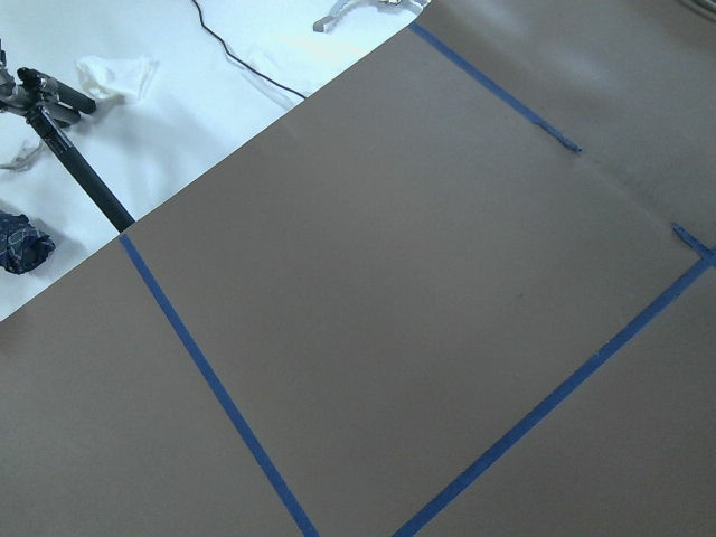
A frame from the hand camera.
[request] Could you estimate how far point (512,102) is from the camera?
[reply] 54.2 cm
[request] At what distance from the camera does point (184,367) appear?
[reply] 48.4 cm
[request] What is the Euclidean distance between point (308,346) and point (364,313)?
[reply] 5.9 cm
[request] How much distance separates the camera from point (317,254)?
[reply] 50.8 cm
[request] What is the distance between the camera and point (422,182)?
[reply] 52.1 cm
[request] Now find how far point (317,254) is from point (172,293).
[reply] 14.9 cm
[request] How far from the camera would you say point (172,293) is?
[reply] 51.6 cm
